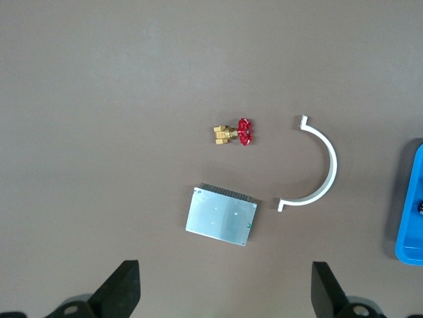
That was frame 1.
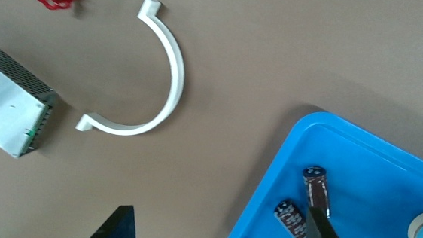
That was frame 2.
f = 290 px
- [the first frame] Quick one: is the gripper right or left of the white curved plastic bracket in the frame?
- left
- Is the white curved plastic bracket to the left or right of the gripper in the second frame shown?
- left
